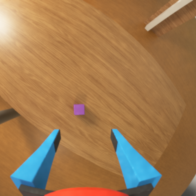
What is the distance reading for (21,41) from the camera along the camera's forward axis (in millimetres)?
332

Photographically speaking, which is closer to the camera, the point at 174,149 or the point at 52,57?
the point at 52,57

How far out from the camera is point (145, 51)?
1.619 feet

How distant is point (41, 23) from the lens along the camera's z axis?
0.353 meters

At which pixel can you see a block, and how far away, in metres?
[79,109], 0.369 metres

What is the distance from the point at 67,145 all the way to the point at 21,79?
306 mm

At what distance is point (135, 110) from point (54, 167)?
3.379 feet

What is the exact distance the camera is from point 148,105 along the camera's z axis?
0.495 metres

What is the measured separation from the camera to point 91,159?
1.372ft

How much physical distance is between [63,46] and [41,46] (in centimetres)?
9.0

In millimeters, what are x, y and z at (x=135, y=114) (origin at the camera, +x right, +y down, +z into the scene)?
(167, 70, 473)

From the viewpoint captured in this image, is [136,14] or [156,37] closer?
[136,14]

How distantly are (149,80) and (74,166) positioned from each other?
3.555 feet

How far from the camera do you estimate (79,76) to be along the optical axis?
40.2 cm

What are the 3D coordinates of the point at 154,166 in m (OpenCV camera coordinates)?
(0.902, 1.045, 1.365)

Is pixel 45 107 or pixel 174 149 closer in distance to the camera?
pixel 45 107

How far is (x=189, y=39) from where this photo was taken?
1.704 m

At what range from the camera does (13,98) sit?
1.087 ft
